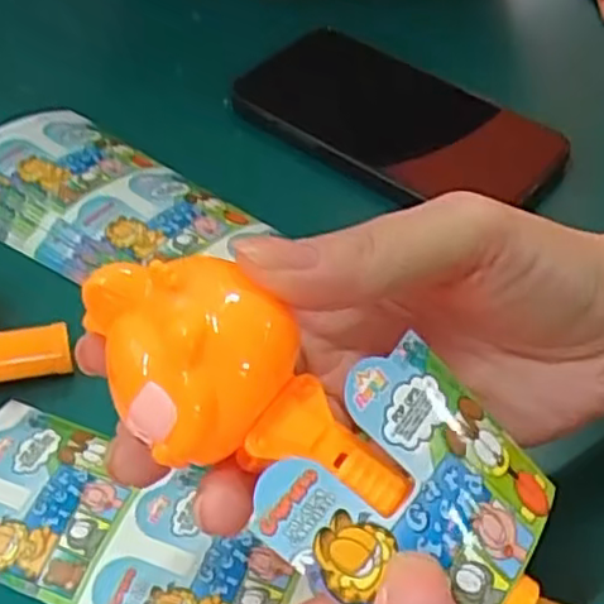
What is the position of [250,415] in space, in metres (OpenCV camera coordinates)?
(-0.011, 0.024, 0.176)

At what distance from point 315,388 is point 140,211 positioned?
8.03 inches

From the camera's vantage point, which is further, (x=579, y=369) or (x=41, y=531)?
(x=41, y=531)

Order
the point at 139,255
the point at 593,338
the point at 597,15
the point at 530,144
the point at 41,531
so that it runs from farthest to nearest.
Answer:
the point at 597,15 > the point at 530,144 > the point at 139,255 > the point at 41,531 > the point at 593,338

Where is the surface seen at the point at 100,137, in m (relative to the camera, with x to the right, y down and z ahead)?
(-0.098, -0.080, 0.409)

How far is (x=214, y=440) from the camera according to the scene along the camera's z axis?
17.6 cm

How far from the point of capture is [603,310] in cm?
21.4

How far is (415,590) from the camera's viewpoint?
0.528 feet

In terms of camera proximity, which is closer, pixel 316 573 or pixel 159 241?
pixel 316 573

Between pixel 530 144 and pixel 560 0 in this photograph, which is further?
pixel 560 0

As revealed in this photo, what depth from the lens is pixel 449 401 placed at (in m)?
0.19

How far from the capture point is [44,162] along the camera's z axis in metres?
0.39

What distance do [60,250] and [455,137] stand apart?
21.2 centimetres

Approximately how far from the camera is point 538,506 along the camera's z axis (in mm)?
188

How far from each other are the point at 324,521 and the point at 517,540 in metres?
0.04

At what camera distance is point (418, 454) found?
0.18m

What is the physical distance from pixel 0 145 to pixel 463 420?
29.5 cm

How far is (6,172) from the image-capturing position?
0.39 meters

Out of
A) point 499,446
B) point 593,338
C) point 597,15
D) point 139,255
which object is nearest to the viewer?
point 499,446

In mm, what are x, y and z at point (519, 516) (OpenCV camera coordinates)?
(50, 49, 184)

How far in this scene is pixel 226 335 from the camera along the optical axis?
0.564 ft

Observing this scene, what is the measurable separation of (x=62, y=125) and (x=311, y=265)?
0.28 m

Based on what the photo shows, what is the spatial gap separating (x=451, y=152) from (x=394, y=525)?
304 millimetres
